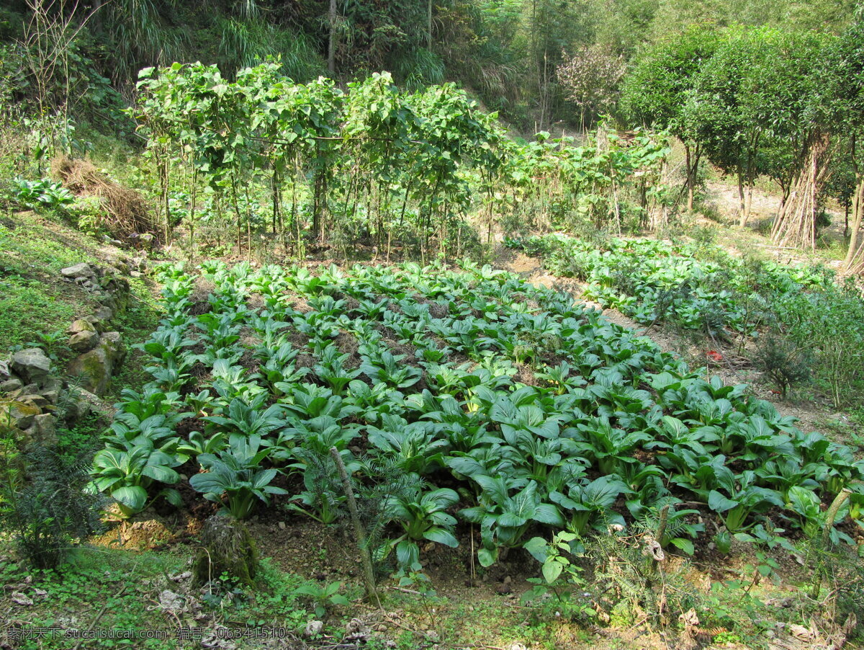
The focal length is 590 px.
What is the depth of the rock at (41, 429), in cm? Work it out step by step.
Endpoints: (24, 430), (55, 430)
Physical size ≈ 14.5 cm
Size in pixels = 55 − 24 = 31 px
Distance = focal length × physical size / size in pixels = 590 × 14.5 / 31 = 276.0 cm
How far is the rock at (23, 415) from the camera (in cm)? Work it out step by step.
Endpoints: (0, 412), (41, 412)
Physical size ≈ 18.7 cm
Size in pixels = 41 − 0 = 41 px
Distance = focal length × physical size / size in pixels = 590 × 18.7 / 41 = 269.1 cm
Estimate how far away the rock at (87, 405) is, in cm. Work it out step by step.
Endpoints: (65, 404), (104, 404)
Physical size ≈ 21.4 cm
Size in pixels = 104 − 65 = 39 px
Distance = focal length × physical size / size in pixels = 590 × 21.4 / 39 = 323.7 cm
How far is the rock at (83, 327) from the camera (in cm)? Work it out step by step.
Endpoints: (66, 331), (95, 328)
Physical size ≈ 20.1 cm
Size in pixels = √((95 − 66)² + (331 − 328)²) = 29 px
Distance = focal length × physical size / size in pixels = 590 × 20.1 / 29 = 408.9 cm
